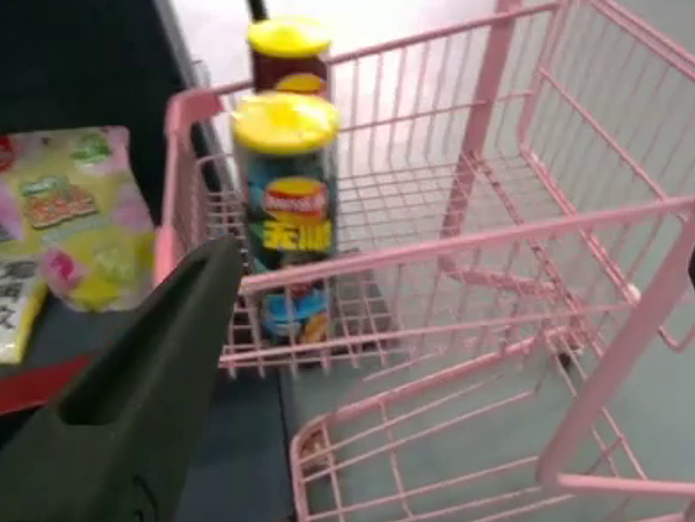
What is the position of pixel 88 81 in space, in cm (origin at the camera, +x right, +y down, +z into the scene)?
(-31.2, -22.0, 77.6)

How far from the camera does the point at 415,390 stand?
109.3 centimetres

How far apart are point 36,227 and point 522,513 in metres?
0.806

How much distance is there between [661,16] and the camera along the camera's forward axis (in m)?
2.320

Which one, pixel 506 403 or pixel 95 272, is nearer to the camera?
pixel 95 272

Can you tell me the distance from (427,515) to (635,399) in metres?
0.461

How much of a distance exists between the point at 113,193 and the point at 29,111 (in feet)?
0.795

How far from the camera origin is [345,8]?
2502 mm

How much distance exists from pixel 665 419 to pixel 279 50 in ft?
3.124

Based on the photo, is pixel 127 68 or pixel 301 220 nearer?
pixel 301 220

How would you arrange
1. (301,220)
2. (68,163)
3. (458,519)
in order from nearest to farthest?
(301,220), (68,163), (458,519)

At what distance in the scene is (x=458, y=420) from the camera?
1051 mm

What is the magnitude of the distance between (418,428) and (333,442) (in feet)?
0.520

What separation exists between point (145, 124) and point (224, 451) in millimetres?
529

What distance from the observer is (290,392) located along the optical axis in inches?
41.66

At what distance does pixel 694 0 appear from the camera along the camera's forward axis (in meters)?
2.404

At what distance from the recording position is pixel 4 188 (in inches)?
25.72

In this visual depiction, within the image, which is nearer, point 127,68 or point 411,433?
point 127,68

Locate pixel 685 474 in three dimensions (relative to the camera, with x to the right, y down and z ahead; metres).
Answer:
(0.582, 0.369, 0.947)

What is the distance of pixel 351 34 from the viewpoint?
234.4 centimetres

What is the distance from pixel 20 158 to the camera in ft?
2.126

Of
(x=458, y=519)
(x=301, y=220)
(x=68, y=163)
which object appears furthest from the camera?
(x=458, y=519)

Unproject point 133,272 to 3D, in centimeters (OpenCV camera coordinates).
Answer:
(-23.3, 1.4, 69.1)
